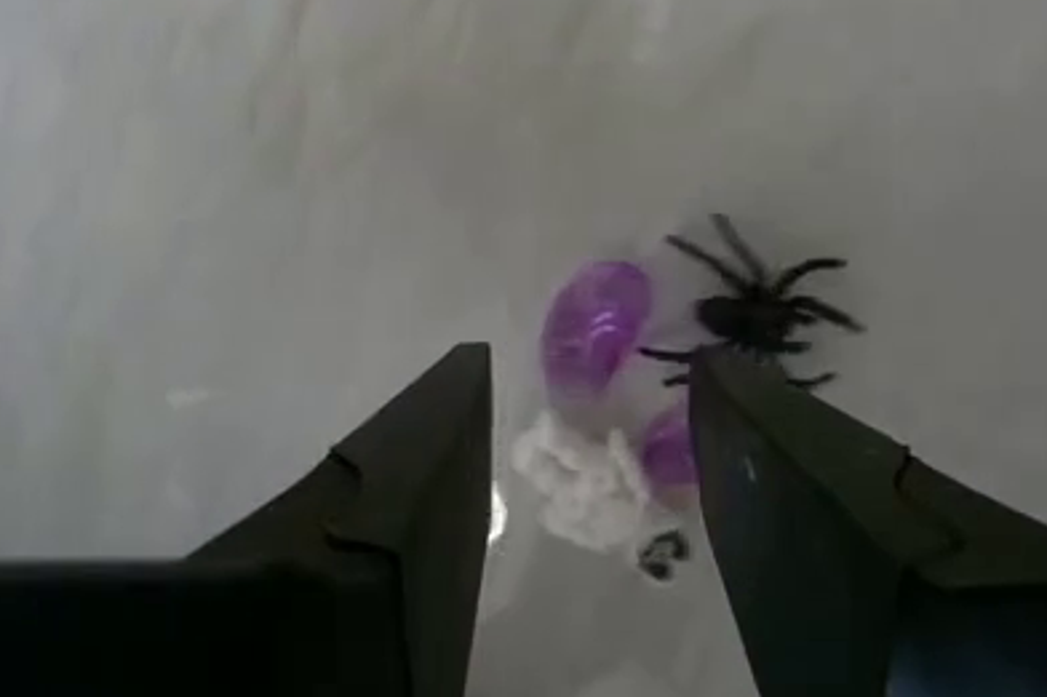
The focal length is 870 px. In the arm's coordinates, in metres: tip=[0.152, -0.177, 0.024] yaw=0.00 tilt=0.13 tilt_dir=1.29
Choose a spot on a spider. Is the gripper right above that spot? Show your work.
Spider: pixel (754, 316)
Where the gripper would land: (571, 308)
Offset right in the picture ≈ 0.030 m
Offset up in the picture ≈ -0.002 m
Picture right, in the arm's axes = (cos(yaw), sin(yaw)) = (cos(0.00), sin(0.00)) = (1.000, 0.000)
Picture up, in the arm's axes = (-sin(yaw), cos(yaw)) = (0.000, 1.000)
Move = offset right * picture right + offset up * picture up = 0.030 * (1.000, 0.000) + (-0.002) * (0.000, 1.000) = (0.030, -0.002) m
Goal = tip + move = (0.152, -0.177) + (0.030, -0.002) = (0.182, -0.179) m
Length of the move = sqrt(0.030^2 + (-0.002)^2) = 0.030 m
Lined up (within 0.02 m)? 0.030 >= 0.02, so no
